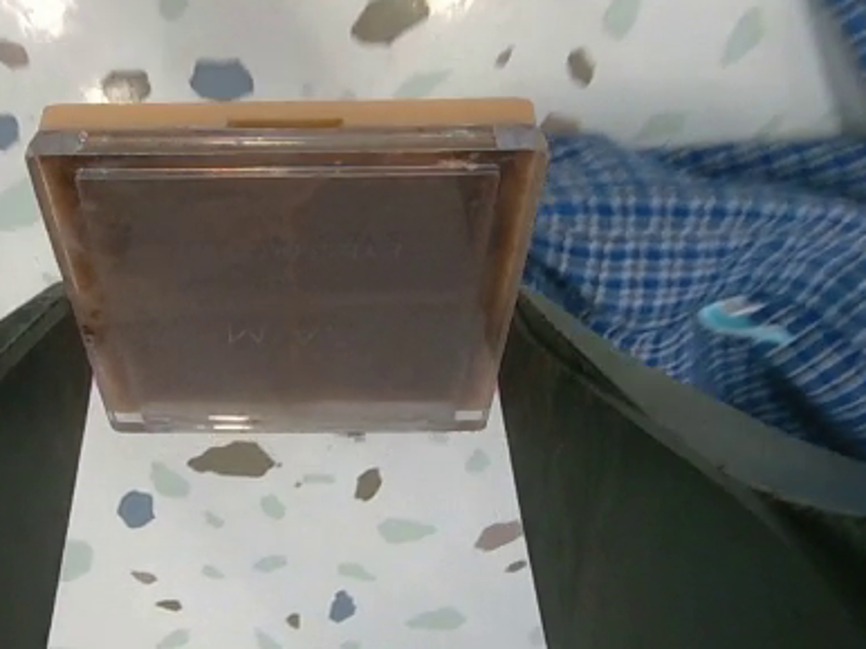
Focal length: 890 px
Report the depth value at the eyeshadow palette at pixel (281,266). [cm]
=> The eyeshadow palette at pixel (281,266) sits about 12.5 cm away.
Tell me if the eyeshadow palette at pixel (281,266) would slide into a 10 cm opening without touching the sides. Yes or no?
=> yes
